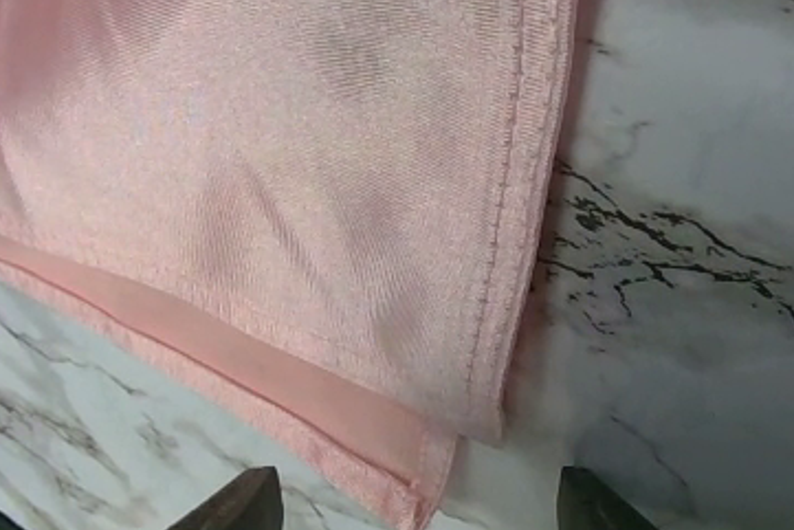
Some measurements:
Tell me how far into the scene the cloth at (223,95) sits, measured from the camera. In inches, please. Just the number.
5.4
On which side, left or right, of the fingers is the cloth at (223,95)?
left
